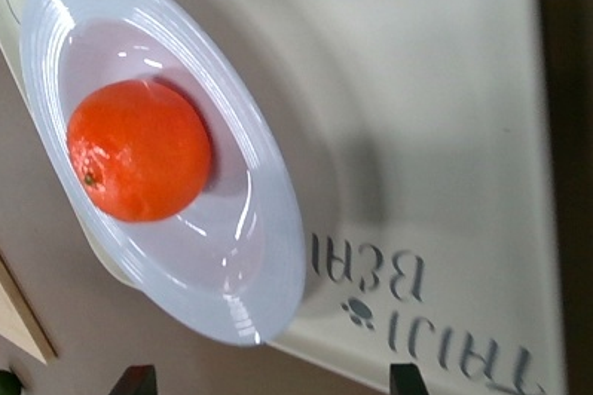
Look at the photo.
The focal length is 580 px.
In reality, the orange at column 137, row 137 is 0.07 m wide.
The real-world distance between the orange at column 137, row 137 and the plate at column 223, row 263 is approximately 0.10 m.
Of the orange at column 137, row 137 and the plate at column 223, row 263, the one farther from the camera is the plate.
